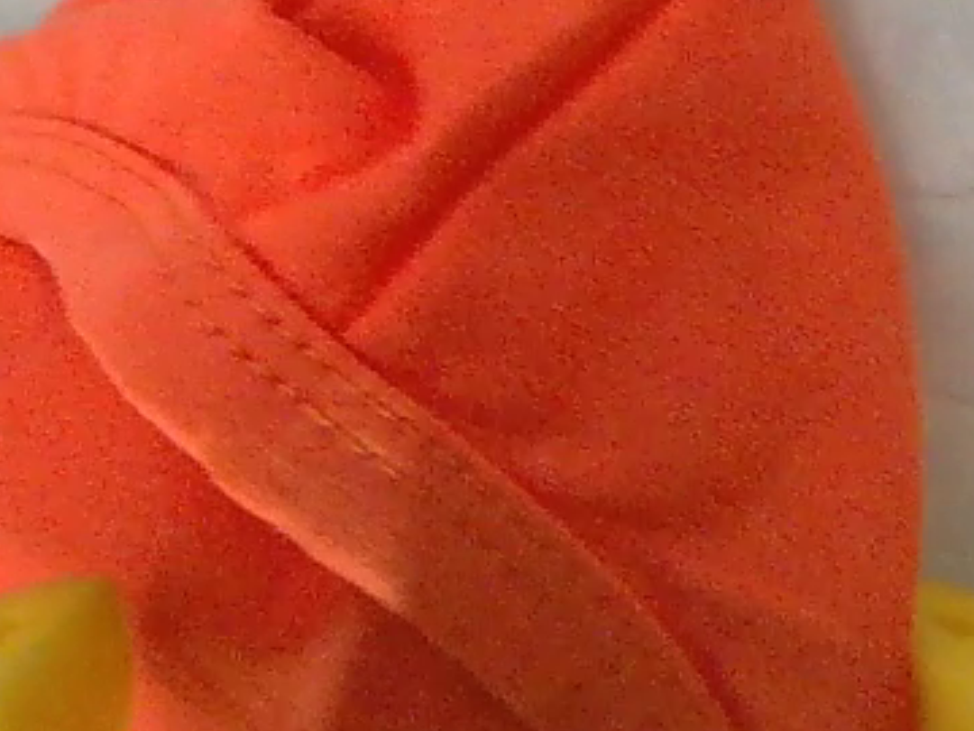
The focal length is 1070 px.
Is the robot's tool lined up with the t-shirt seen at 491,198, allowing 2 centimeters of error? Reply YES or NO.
NO
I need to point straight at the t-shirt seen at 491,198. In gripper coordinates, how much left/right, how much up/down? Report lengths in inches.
Right by 0.1 inches and up by 1.5 inches.
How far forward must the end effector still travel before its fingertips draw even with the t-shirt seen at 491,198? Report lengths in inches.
Approx. 0.3 inches.
